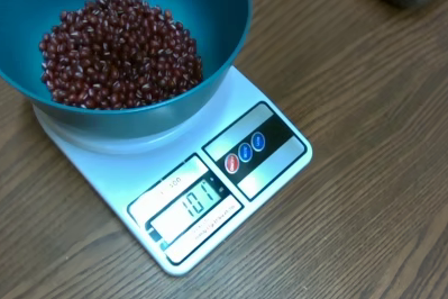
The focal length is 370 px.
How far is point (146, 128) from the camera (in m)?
0.225
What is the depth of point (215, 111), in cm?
28.8
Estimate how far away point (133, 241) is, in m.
0.273
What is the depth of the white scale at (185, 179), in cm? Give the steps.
Physical size ~ 14.8 cm
Opposite edges: (103, 197), (243, 76)
Size in pixels = sqrt((243 - 103)**2 + (197 - 76)**2) = 185 px
Depth = focal length * physical size / size in pixels = 370 * 14.8 / 185 = 29.6 cm
